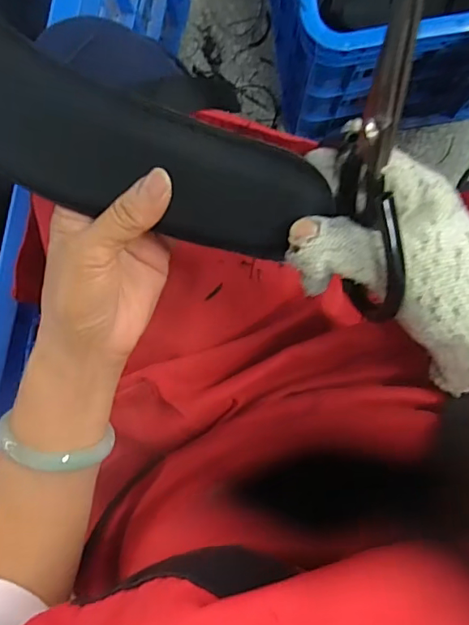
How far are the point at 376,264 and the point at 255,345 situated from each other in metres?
0.136

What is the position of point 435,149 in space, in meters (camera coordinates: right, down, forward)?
(0.311, -0.252, 0.790)

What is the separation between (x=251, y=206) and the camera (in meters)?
0.269

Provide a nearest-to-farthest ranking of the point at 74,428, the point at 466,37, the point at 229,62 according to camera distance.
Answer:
the point at 74,428, the point at 466,37, the point at 229,62

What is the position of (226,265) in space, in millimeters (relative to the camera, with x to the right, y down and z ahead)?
(-6, -35, 374)

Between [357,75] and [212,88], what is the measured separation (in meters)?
0.299

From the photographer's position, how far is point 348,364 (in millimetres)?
343

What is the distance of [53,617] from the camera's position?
21.8 cm

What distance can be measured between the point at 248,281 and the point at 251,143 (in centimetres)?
14.7

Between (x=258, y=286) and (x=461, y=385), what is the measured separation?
163mm

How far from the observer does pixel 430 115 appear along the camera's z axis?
75.7 cm

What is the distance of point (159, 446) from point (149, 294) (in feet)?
0.379

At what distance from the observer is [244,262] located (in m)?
0.385

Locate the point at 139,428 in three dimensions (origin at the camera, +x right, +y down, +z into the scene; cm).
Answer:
(-6.8, 8.2, 35.3)

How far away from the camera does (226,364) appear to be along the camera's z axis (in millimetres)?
359

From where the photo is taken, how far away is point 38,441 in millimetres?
295

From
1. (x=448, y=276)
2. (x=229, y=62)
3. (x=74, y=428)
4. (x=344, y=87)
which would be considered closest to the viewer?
(x=448, y=276)

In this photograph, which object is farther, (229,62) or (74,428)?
(229,62)

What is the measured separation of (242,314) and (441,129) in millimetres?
595

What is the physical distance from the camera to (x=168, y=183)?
10.13 inches

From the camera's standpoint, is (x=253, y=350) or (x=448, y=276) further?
(x=253, y=350)

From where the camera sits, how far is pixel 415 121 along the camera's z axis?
0.753 m

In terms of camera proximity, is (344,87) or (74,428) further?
(344,87)
